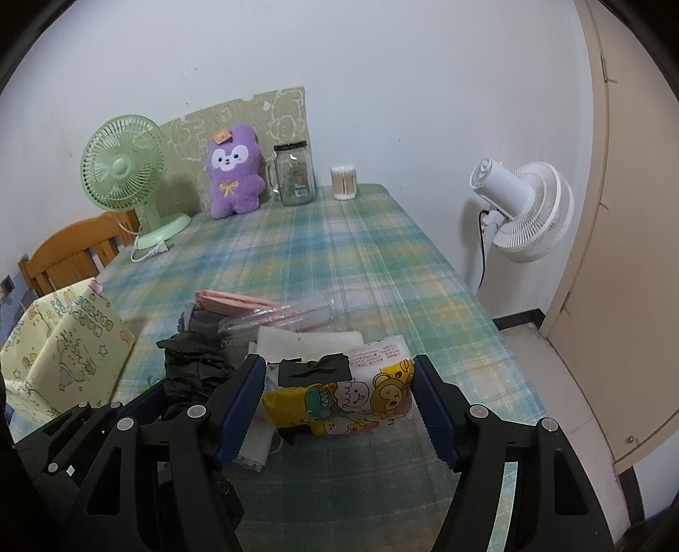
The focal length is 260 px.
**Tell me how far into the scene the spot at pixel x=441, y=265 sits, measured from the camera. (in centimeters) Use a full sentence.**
The spot at pixel x=441, y=265 sits 31.0 centimeters from the camera.

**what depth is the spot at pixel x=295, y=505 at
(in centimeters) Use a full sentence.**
The distance from the camera to the spot at pixel x=295, y=505 is 12.1 centimeters.

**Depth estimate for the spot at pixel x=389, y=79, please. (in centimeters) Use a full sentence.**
The camera is separated from the spot at pixel x=389, y=79 by 47.4 centimeters.

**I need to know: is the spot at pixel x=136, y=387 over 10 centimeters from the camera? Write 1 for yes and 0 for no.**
1

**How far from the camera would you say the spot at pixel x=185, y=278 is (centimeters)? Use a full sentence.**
The camera is separated from the spot at pixel x=185, y=278 by 35.0 centimeters.

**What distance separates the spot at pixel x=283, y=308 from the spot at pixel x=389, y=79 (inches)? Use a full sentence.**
The actual distance between the spot at pixel x=283, y=308 and the spot at pixel x=389, y=79 is close to 24.3 inches.

